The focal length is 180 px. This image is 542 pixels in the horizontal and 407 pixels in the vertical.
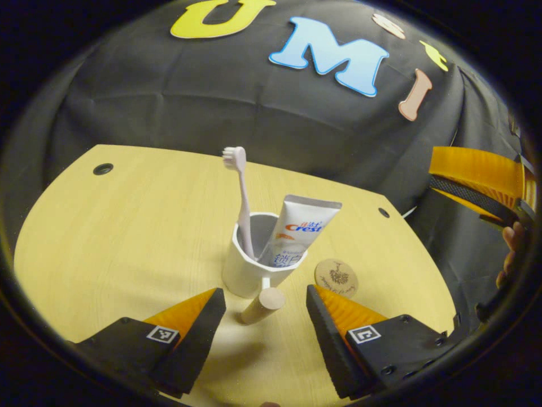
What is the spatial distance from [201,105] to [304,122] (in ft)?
1.061

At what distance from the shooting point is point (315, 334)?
0.191 m

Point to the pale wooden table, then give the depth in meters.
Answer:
(127, 237), 0.219 meters

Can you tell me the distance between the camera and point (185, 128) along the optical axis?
47.5 cm

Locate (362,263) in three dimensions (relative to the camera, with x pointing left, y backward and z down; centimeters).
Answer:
(-21.2, -35.5, 15.4)

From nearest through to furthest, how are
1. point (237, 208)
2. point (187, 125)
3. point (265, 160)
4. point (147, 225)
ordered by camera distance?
point (147, 225) → point (237, 208) → point (187, 125) → point (265, 160)

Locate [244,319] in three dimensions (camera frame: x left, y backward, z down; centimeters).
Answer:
(3.1, -17.2, 15.5)

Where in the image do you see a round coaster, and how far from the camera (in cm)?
(336, 277), 29.9 cm

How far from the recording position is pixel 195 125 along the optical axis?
476 millimetres

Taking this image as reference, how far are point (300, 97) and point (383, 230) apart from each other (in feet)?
1.794

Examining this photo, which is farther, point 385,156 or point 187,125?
point 385,156

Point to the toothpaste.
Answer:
(297, 229)

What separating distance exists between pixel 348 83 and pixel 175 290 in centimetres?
72.8

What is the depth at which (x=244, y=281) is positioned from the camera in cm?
18.7

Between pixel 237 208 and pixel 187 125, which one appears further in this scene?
pixel 187 125

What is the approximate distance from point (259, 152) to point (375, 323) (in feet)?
1.909

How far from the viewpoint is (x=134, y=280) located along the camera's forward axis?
0.566 feet

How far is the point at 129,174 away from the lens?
0.337 meters

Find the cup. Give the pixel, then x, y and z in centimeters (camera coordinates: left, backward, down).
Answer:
(250, 270), at (2.0, -16.9, 7.6)

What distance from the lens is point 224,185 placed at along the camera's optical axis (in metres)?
0.428

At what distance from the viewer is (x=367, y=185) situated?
72.4cm
